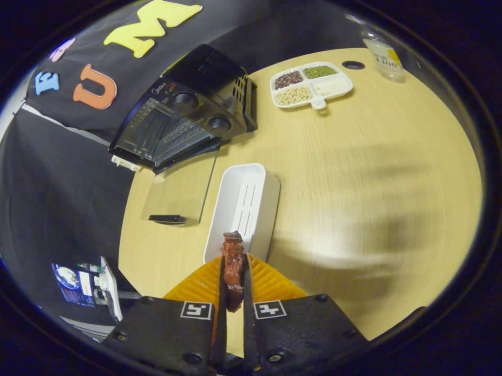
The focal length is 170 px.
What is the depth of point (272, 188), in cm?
21.0
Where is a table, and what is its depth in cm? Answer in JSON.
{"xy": [366, 183], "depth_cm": 15.4}
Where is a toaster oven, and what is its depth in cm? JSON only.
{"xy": [189, 112], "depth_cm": 22.8}
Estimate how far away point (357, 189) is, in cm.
16.0
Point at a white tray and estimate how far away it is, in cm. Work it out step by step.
Location: (243, 209)
Edges: (214, 209), (274, 221)
Size in the image = √((274 − 214)² + (221 − 209)²) = 61 px
True size ≈ 8.1 cm
Depth = focal length × true size ÷ size in the image = 170 × 8.1 ÷ 61 = 22.6 cm
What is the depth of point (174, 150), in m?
0.406
